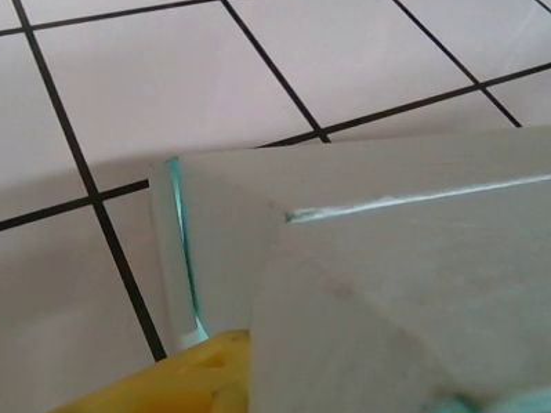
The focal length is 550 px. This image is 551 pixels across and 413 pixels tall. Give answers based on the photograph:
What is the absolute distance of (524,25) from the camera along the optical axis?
1.068 ft

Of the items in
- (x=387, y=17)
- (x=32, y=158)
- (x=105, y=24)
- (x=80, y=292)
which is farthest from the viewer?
(x=387, y=17)

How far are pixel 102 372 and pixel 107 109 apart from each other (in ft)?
0.35

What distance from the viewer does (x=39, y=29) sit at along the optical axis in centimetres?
23.9

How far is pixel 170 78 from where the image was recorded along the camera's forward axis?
0.24 metres

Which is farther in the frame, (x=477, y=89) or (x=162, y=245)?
(x=477, y=89)

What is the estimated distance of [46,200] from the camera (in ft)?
0.63

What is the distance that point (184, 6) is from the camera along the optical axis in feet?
0.89

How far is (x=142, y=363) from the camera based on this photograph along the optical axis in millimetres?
168

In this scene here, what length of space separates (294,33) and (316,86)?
0.04 metres

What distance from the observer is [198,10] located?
270mm

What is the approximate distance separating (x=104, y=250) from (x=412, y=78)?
0.17 m

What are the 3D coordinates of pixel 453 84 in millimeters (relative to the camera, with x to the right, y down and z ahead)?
(90, -62, 278)

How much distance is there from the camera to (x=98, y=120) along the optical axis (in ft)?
0.71

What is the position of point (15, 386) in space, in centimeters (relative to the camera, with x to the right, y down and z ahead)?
(-7.5, 5.2, 15.6)

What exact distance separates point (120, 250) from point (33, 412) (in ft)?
0.18

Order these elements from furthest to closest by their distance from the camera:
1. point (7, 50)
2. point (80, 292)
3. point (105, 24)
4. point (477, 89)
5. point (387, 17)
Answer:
point (387, 17) > point (477, 89) > point (105, 24) > point (7, 50) > point (80, 292)

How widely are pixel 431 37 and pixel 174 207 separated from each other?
187mm

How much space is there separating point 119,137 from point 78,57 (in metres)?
0.05

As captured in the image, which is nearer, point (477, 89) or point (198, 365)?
point (198, 365)

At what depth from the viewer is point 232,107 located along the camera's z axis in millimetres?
237

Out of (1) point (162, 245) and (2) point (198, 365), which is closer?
(2) point (198, 365)

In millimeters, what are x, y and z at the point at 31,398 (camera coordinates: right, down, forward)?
(-70, 55, 156)
